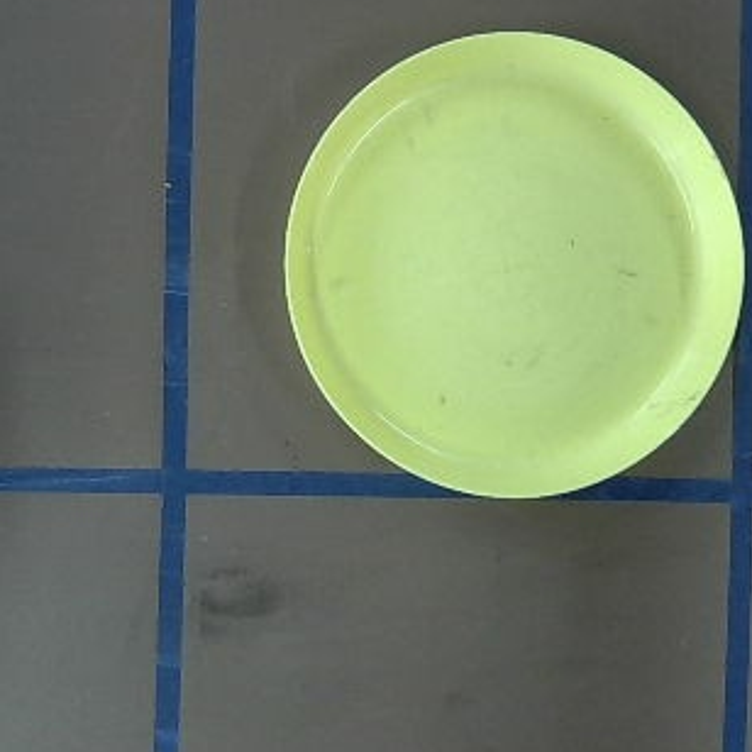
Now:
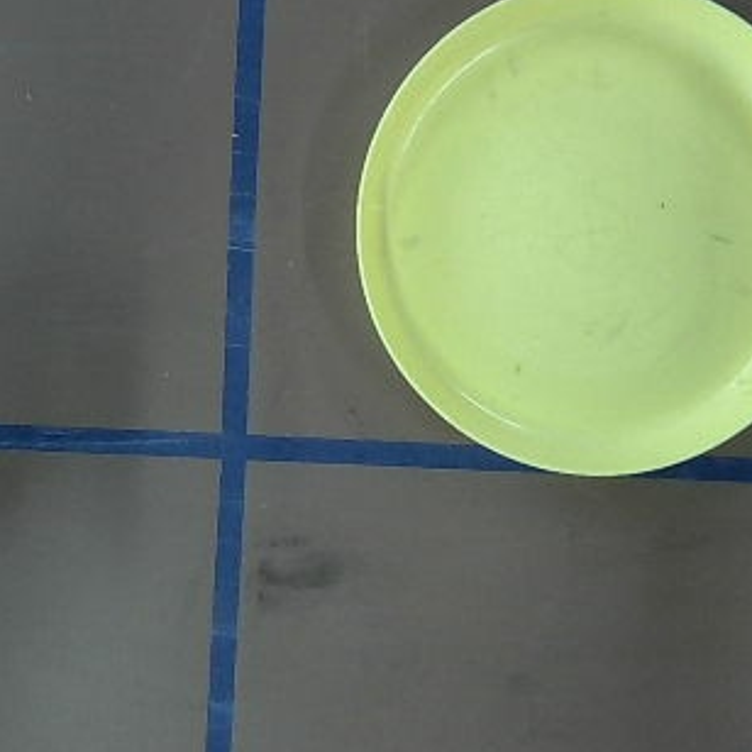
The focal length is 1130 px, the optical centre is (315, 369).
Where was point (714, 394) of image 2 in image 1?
[626, 418]
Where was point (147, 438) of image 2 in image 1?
[90, 476]
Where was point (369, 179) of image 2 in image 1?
[297, 223]
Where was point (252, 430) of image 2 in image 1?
[191, 466]
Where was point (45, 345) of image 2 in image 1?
out of view
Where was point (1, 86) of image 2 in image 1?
out of view
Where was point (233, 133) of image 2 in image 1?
[166, 183]
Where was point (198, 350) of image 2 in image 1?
[138, 390]
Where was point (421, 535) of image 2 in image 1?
[356, 562]
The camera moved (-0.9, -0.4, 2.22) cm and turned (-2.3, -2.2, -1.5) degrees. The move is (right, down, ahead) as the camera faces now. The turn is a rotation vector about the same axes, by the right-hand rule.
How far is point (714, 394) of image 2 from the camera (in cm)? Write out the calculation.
Match in image 1: (626, 418)
Lens distortion: small
With the camera's turn undone = (626, 418) rotated by (2.3, 2.2, 1.5) degrees = (672, 382)
Disparity in x = 672 - 714 = -42 px
Pixels from centre = 672 - 315 = 357 px
Depth = (focal length * move right - pixels from centre * move ahead) / disparity = (1130 * (-0.9) - 357 * 2.22) / (-42) = (-1017 - 792.54) / (-42) = -1809.54 / (-42) = 43.1 cm
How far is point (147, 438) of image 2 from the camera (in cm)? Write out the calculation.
Match in image 1: (90, 476)
Lens distortion: small
With the camera's turn undone = (90, 476) rotated by (2.3, 2.2, 1.5) degrees = (133, 425)
Disparity in x = 133 - 147 = -14 px
Pixels from centre = 133 - 315 = -182 px
Depth = (focal length * move right - pixels from centre * move ahead) / disparity = (1130 * (-0.9) - (-182) * 2.22) / (-14) = (-1017 - (-404.04)) / (-14) = -612.96 / (-14) = 43.8 cm
